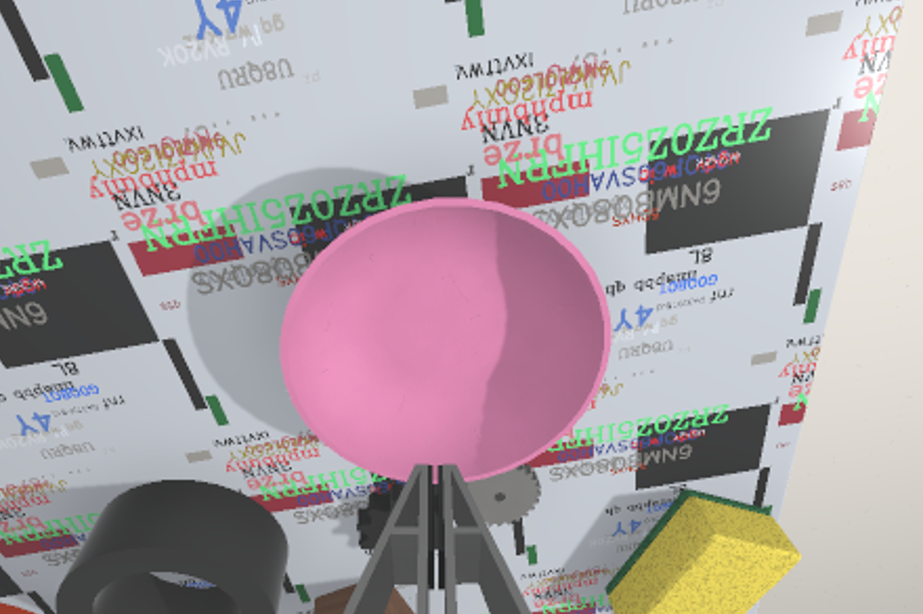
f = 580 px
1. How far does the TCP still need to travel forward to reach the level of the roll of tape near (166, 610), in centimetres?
10.5
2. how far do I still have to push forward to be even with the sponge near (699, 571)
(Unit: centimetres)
10.5
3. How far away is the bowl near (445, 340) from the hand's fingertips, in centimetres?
13.8
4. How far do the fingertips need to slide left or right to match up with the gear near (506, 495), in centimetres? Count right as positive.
+4.2
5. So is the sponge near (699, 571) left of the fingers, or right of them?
right
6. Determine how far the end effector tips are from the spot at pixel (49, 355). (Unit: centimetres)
22.5
